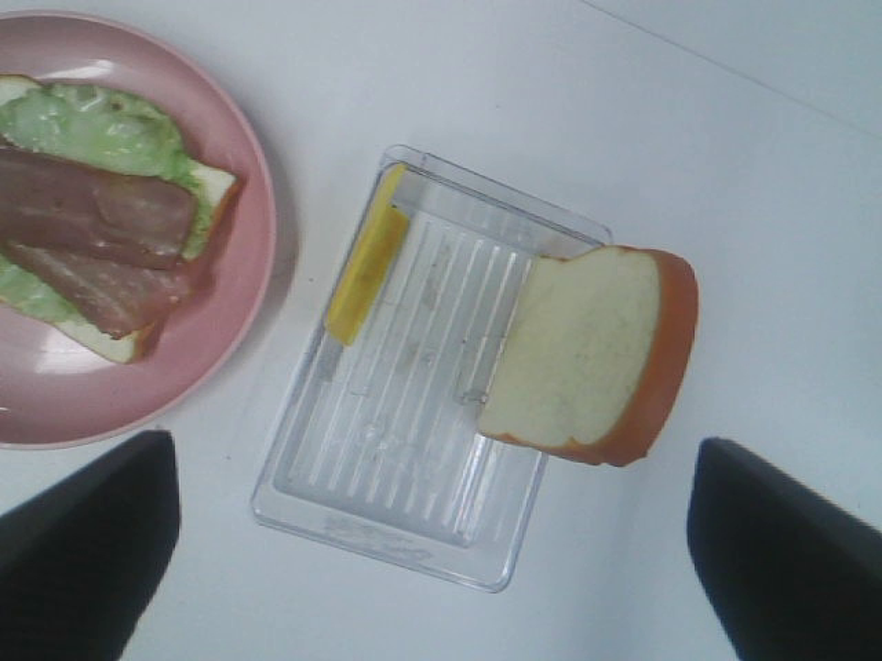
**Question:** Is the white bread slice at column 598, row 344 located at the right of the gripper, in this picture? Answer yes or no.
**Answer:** yes

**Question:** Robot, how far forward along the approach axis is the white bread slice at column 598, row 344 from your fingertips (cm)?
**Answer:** Estimated 17.1 cm.

